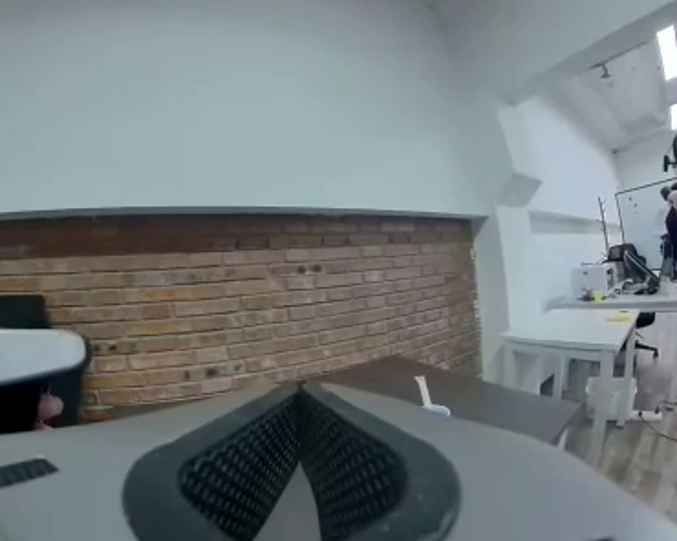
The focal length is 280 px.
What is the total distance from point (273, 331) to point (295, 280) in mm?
217

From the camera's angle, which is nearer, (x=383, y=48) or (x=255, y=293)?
(x=255, y=293)

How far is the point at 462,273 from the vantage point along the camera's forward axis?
156.3cm

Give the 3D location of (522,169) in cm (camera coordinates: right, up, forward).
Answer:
(105.9, 55.1, 139.1)

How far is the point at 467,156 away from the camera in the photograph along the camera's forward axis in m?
1.483

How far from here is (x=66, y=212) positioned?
1.999 feet

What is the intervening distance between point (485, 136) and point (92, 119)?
6.206ft

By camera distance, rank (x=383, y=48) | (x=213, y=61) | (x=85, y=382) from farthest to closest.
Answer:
(x=383, y=48)
(x=213, y=61)
(x=85, y=382)

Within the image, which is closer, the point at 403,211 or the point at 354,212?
the point at 354,212

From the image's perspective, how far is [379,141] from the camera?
1.170 metres

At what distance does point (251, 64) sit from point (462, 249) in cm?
144.5

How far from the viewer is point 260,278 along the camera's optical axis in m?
1.013

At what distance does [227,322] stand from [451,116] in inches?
63.78

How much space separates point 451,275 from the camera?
4.976 ft

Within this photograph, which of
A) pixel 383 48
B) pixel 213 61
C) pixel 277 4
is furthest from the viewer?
pixel 383 48

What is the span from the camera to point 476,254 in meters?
1.625

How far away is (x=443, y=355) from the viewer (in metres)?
1.452

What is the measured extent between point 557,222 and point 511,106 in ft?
4.773

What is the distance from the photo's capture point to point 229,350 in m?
0.942

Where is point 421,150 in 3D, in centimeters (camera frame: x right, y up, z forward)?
(42.8, 59.0, 129.7)

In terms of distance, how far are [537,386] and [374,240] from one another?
1490mm

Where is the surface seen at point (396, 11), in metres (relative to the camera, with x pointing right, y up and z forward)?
(0.433, 1.657, 1.365)

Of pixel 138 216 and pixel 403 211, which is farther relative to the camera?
pixel 403 211
